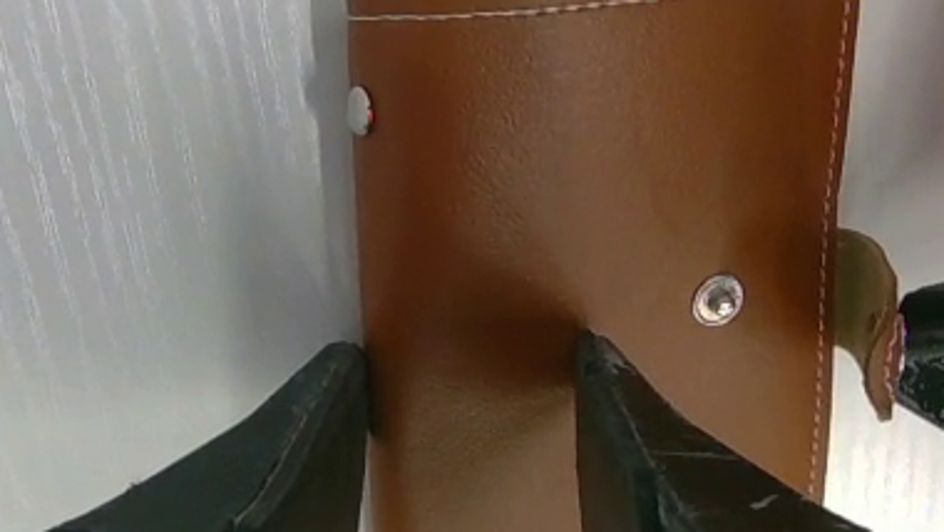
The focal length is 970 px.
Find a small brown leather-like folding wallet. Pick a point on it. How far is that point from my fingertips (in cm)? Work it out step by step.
Where the fingertips would meet: pixel (466, 362), depth ~ 14.9 cm
Small brown leather-like folding wallet: pixel (604, 155), depth ~ 13.7 cm
Ahead = object depth - fingertip depth = 13.7 - 14.9 = -1.2 cm
Right of the fingertips ~ 2.0 cm
Down from the fingertips ~ -3.1 cm
Straight-line distance = sqrt(ahead**2 + right**2 + down**2) = sqrt((-1.2)**2 + 2.0**2 + (-3.1)**2) = 3.9 cm
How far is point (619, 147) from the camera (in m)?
0.138
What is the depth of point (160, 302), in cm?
13.8
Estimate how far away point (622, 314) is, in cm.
14.8
